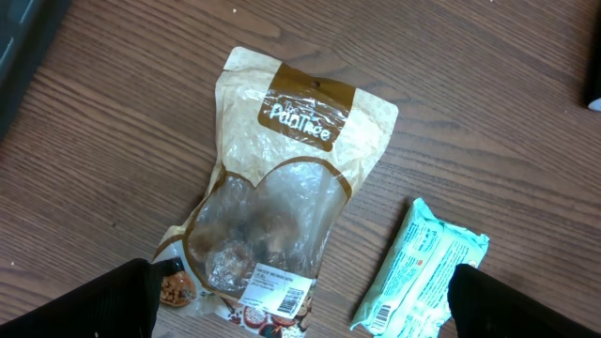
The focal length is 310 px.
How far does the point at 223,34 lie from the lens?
266mm

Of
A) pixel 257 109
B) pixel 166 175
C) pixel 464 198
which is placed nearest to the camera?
pixel 257 109

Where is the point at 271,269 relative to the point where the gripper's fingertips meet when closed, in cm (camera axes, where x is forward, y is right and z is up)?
(13.8, -2.2, -4.3)

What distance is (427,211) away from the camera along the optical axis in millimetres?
261

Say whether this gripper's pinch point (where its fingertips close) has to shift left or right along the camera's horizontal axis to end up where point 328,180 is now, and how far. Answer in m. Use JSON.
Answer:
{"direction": "right", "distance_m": 0.023}

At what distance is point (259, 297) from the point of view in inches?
9.19

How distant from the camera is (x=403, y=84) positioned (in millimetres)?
280

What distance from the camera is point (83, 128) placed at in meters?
0.257

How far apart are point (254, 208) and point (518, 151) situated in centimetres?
25.5

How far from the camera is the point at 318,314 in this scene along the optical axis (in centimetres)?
27.6

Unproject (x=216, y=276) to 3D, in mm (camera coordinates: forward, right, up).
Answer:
(225, -63, -79)

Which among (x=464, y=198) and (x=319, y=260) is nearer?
(x=319, y=260)

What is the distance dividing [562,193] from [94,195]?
433 millimetres

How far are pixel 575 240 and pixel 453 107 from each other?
17.9 cm

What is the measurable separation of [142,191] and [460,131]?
0.959ft

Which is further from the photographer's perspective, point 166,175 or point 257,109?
point 166,175

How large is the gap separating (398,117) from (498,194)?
0.122 m

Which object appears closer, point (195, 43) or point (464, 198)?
point (195, 43)

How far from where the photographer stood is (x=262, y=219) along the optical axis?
0.775 ft

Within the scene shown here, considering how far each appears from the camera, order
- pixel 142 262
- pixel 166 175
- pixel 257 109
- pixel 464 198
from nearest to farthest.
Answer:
1. pixel 142 262
2. pixel 257 109
3. pixel 166 175
4. pixel 464 198

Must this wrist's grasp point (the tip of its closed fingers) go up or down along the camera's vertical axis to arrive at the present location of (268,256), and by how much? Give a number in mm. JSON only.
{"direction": "down", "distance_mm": 33}

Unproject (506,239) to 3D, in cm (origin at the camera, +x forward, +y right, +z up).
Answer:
(28.9, 19.6, -6.7)

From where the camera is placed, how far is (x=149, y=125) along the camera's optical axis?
0.859 feet

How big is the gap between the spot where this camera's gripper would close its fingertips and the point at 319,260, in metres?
0.163

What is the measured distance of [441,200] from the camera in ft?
0.931

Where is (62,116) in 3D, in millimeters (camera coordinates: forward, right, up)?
(256, -203, 45)

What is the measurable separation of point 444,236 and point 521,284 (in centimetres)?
11.3
